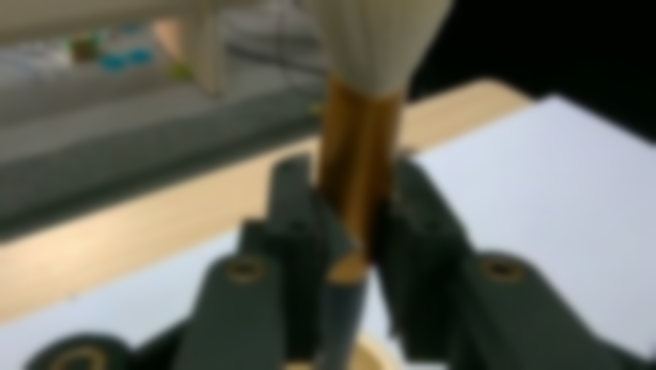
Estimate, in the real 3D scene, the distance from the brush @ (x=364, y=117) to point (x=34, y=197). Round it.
about 1.5 meters
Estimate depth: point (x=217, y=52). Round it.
about 1.7 meters
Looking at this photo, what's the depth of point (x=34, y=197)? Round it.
about 1.3 meters
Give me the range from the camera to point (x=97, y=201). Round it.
about 1.3 meters
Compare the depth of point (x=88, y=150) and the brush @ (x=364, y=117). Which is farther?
point (x=88, y=150)
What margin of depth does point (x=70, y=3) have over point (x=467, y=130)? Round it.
about 0.7 meters
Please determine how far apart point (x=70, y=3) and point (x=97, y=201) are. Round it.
about 0.6 meters
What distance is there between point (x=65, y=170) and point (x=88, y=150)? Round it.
about 0.1 meters
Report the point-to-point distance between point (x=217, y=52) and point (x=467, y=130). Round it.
about 1.3 meters
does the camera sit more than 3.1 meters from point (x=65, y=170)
no
